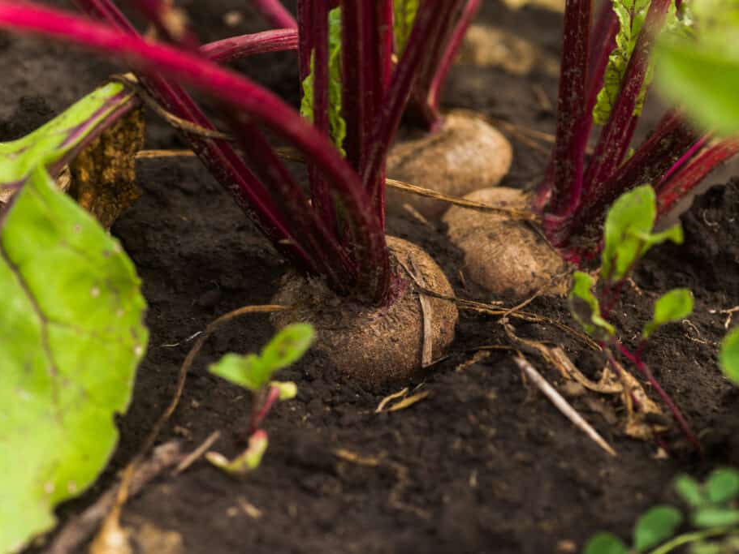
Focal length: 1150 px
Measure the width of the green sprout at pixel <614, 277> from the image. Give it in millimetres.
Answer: 40
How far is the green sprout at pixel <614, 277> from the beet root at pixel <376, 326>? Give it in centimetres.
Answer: 10.5
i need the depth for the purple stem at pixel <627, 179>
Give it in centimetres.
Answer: 49.5
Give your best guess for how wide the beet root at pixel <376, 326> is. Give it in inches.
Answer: 2.9
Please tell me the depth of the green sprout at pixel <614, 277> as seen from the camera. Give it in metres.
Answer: 0.413
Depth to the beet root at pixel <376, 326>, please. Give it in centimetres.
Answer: 47.2
